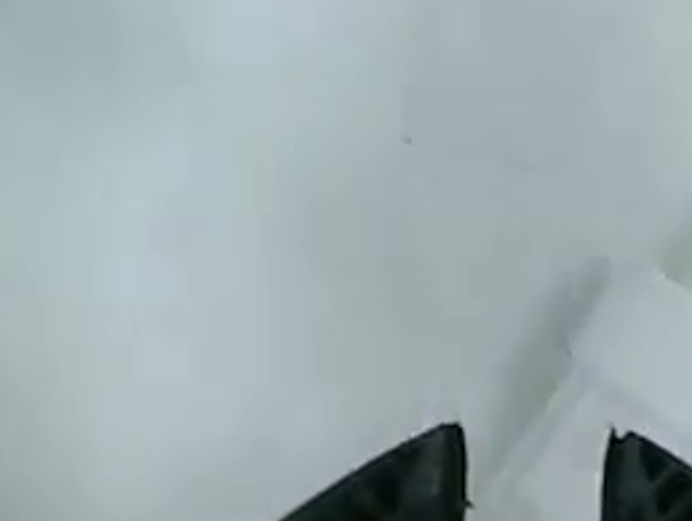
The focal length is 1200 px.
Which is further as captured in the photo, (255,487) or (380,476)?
(255,487)

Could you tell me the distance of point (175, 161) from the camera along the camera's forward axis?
227 millimetres

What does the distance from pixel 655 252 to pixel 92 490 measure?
10.6 centimetres

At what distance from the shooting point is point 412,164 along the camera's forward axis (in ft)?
0.68

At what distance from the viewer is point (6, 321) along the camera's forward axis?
0.763ft

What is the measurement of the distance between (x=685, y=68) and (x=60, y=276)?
11.8 cm

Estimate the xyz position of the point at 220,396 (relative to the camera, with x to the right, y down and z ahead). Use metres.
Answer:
(-0.021, 0.023, 0.211)

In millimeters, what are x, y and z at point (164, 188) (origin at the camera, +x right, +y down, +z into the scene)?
(-32, -13, 227)

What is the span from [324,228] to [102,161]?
0.154ft

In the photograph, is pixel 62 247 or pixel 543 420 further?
pixel 62 247

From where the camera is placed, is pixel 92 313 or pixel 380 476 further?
pixel 92 313

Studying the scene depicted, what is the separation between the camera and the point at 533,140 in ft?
0.65

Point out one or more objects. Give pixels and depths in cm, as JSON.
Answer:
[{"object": "worktop", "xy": [76, 22], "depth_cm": 24.2}]

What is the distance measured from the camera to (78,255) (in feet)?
0.76

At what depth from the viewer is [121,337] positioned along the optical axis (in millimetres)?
223

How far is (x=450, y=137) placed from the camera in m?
0.20

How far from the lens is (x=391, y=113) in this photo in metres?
0.21

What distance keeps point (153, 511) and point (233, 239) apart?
0.160ft
